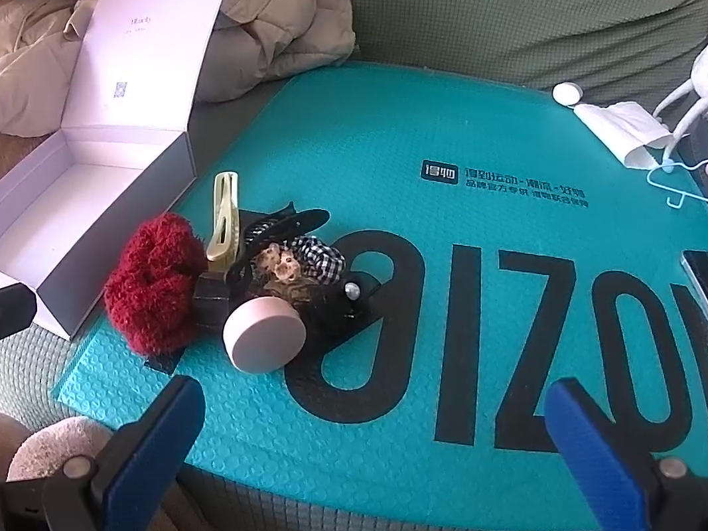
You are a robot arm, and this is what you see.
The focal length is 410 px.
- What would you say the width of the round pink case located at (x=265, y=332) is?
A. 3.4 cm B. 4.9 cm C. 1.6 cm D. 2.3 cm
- B
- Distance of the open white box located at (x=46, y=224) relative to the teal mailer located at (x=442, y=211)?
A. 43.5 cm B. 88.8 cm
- A
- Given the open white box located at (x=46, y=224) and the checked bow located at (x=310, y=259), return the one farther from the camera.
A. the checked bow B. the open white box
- B
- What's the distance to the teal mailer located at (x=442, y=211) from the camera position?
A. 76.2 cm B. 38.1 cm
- B
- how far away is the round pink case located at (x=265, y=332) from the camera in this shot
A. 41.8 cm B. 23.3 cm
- B
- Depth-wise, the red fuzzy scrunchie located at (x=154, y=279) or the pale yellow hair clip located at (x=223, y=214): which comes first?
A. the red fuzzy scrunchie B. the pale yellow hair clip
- A
